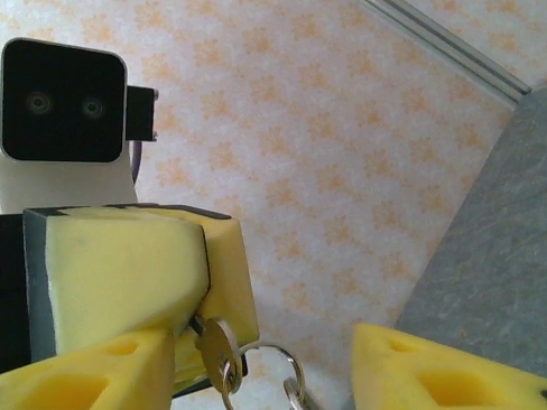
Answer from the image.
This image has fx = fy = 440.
<question>So how far is the spot at column 176, row 160 from the spot at column 530, row 215 in millimetres?</question>
<answer>551 mm.</answer>
<question>hey which is further back, the spot at column 530, row 215 or the spot at column 454, row 249</question>
<answer>The spot at column 454, row 249.</answer>
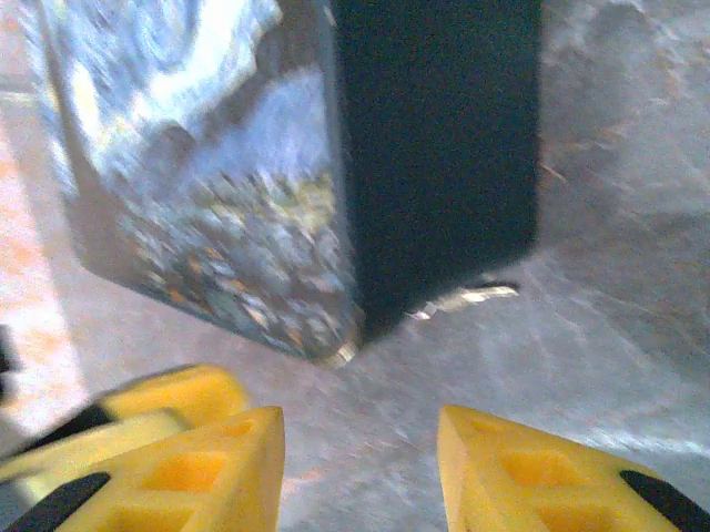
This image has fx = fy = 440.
<question>So how far is the spot at column 660, row 279 from the spot at column 517, row 140 in millimetres?</question>
<answer>47 mm.</answer>
<question>hey which is further back, the spot at column 44, row 382 or the spot at column 210, row 451</question>
<answer>The spot at column 44, row 382.</answer>
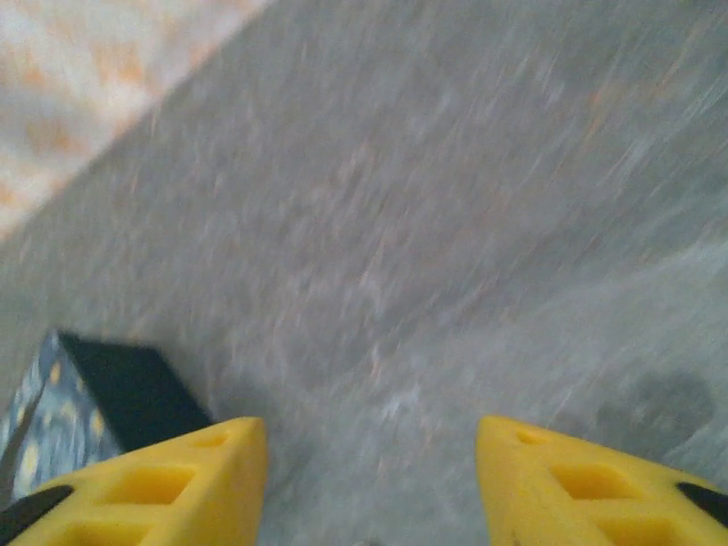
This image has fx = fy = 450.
<question>So how far is the spot at column 527, row 88 from the spot at column 94, row 472 in millimetres?</question>
<answer>250 mm.</answer>
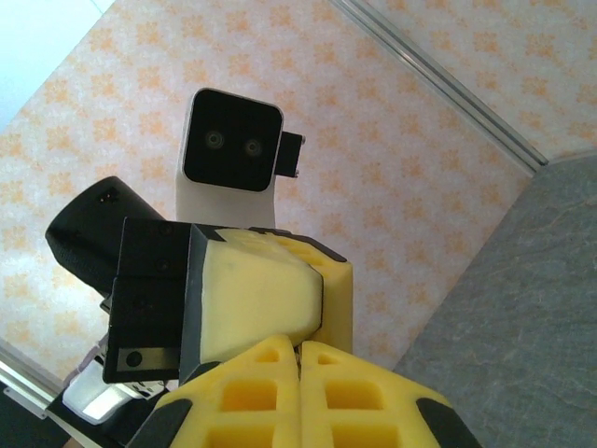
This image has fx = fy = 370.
<question>So how far is the spot at column 185, row 52 from the spot at column 50, row 53 in millimetres?</question>
<answer>385 mm.</answer>
